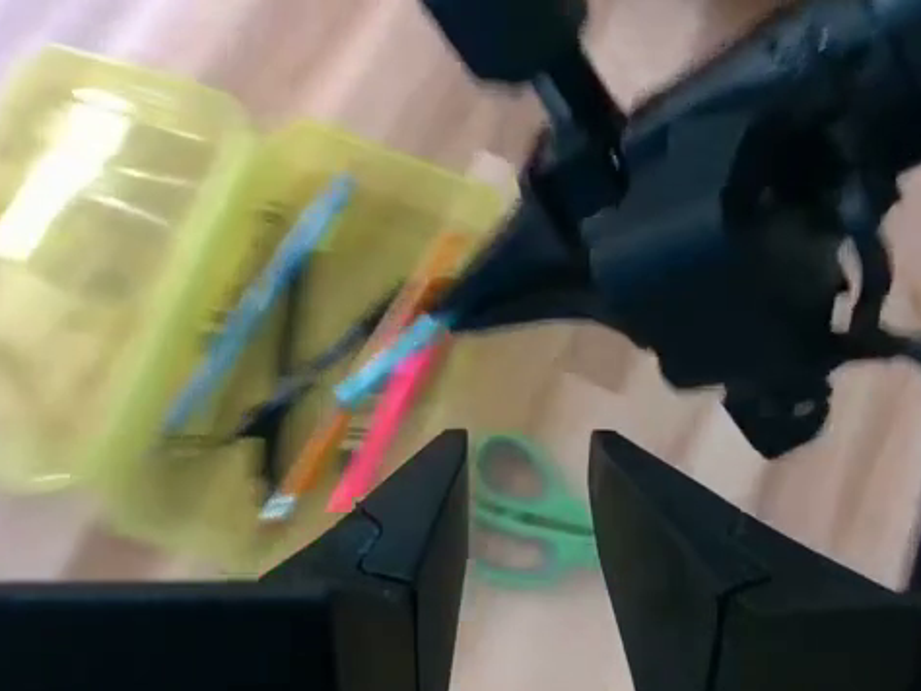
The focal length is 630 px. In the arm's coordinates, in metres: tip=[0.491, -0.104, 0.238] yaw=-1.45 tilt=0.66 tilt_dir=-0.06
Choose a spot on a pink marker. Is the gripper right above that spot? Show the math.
Pink marker: at (391, 410)
Spot straight below the gripper: (438, 521)
Gap right in the picture ≈ -0.026 m
Gap up in the picture ≈ 0.056 m
Picture right, in the arm's axes = (cos(yaw), sin(yaw)) = (cos(-1.45), sin(-1.45)) = (0.121, -0.993)
Picture up, in the arm's axes = (-sin(yaw), cos(yaw)) = (0.993, 0.121)
Move = gap right × picture right + gap up × picture up = -0.026 × (0.121, -0.993) + 0.056 × (0.993, 0.121) = (0.052, 0.033) m
Goal = tip + move = (0.491, -0.104) + (0.052, 0.033) = (0.543, -0.071) m
Distance to move = √(0.052² + 0.033²) = 0.062 m
Lined up (within 0.02 m)? 0.062 ≥ 0.02, so no
